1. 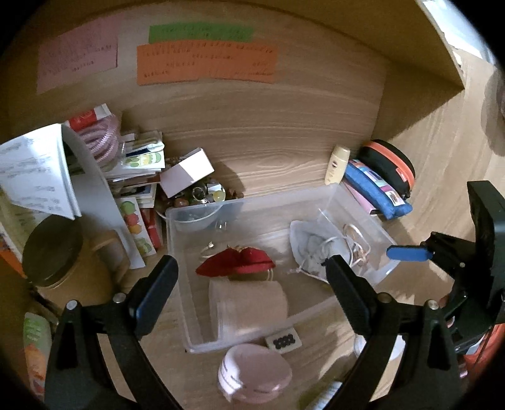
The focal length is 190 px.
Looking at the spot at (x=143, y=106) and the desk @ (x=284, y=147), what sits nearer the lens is the spot at (x=143, y=106).
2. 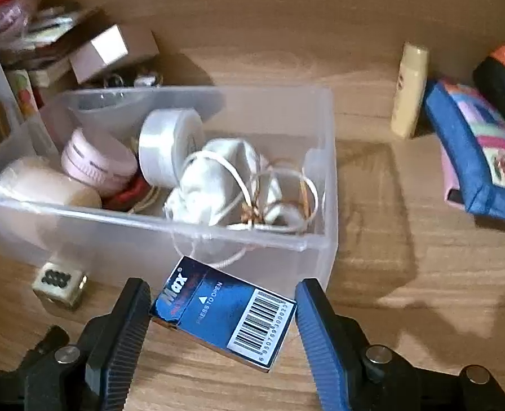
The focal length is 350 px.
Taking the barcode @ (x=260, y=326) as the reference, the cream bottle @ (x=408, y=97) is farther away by 20.6cm.
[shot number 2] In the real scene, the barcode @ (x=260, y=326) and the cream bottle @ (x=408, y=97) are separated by 29.9cm, point to point.
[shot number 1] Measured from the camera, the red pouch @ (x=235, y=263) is 19.9cm away.
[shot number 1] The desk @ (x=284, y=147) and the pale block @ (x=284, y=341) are 31.8cm apart.
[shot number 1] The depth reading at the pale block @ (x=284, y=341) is 16.2cm.
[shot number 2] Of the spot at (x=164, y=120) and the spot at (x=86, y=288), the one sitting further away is the spot at (x=164, y=120).
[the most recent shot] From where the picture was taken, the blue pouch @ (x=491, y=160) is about 21.9cm away.
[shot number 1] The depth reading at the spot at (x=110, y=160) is 16.2cm.
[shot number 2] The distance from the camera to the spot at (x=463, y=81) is 33.2cm.
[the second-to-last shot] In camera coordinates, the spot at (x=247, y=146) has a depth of 32.6cm.
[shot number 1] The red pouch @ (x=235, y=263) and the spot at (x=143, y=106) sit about 24.2cm from each other.
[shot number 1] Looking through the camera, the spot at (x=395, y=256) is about 17.5cm away.
